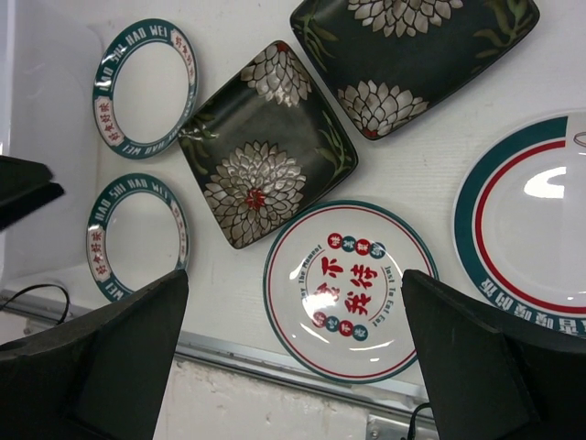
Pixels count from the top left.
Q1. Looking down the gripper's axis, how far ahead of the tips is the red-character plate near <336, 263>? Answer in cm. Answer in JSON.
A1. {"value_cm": 16}

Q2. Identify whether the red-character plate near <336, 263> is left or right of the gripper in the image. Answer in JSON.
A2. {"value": "right"}

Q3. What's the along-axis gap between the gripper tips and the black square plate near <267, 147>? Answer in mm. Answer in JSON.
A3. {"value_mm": 281}

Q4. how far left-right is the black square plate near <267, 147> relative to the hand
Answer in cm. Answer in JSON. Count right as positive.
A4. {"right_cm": -3}

